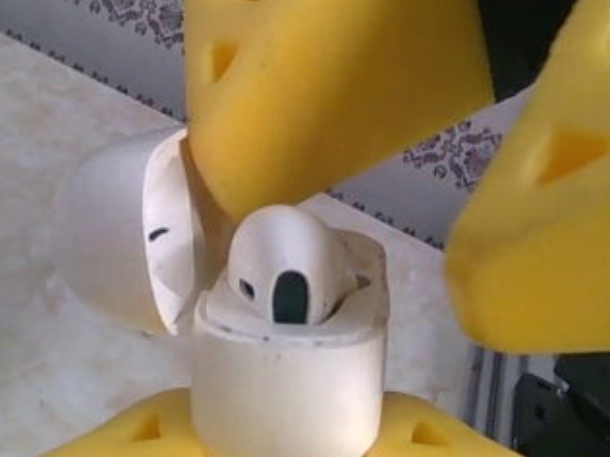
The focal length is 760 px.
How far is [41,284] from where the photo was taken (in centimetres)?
48.7

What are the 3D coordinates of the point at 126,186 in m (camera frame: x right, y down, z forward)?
(-0.018, -0.004, 0.077)

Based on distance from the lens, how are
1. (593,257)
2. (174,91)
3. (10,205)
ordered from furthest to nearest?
(174,91)
(10,205)
(593,257)

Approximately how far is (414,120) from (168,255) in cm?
5.3

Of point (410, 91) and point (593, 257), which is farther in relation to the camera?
point (410, 91)

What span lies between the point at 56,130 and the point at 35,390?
0.990 ft

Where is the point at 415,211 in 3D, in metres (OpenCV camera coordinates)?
(0.116, -0.019, 0.804)

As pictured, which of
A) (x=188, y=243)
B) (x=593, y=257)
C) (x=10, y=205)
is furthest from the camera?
(x=10, y=205)

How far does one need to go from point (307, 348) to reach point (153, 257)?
0.02 meters

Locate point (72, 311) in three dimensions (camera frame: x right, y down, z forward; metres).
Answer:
(-0.147, 0.052, 0.480)

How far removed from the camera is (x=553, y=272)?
0.211ft

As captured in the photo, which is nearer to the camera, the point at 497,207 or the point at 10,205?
the point at 497,207

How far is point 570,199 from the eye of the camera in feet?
0.20

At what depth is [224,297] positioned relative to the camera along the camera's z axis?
8.1cm

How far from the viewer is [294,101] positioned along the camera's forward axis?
0.10m

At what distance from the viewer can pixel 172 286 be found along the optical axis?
3.13 inches

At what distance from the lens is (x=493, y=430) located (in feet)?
1.80

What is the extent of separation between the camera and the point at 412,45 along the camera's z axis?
0.11 m

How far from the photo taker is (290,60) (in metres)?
0.09

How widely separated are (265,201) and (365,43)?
27 mm

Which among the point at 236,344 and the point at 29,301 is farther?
the point at 29,301

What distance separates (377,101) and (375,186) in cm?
70.0
